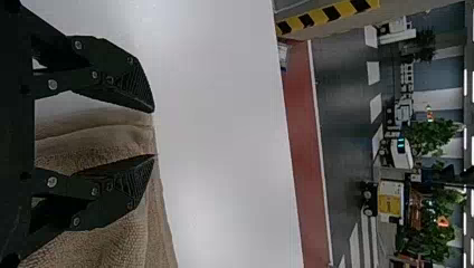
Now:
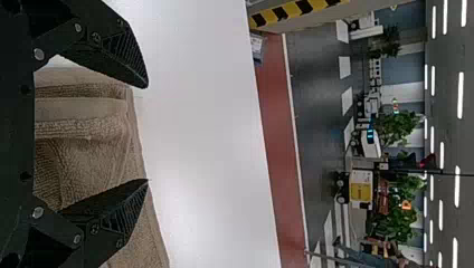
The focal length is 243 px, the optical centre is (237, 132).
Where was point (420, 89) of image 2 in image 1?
[459, 96]
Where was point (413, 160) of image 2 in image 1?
[450, 172]
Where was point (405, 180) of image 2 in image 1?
[440, 193]
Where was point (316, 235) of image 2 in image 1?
[341, 249]
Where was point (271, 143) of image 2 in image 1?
[294, 152]
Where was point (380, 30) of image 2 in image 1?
[413, 34]
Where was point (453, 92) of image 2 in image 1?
out of view
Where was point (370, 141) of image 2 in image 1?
[401, 150]
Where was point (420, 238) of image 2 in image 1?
[460, 258]
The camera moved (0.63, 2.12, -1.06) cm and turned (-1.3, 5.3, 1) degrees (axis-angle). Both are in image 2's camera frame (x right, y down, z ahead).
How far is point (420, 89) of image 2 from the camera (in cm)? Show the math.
Same point in image 1: (459, 96)
Lens distortion: small
Corrected for the turn = (459, 96) rotated by (1.3, -5.3, -1) degrees = (421, 90)
Shift in x = 421 - 420 = 1 px, too small to triangulate
Depth by eye: about 1265.2 cm
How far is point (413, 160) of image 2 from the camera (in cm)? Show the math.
Same point in image 1: (450, 172)
Lens distortion: small
Corrected for the turn = (450, 172) rotated by (1.3, -5.3, -1) degrees = (413, 160)
Shift in x = 413 - 413 = 0 px, too small to triangulate
Depth by eye: about 559.1 cm
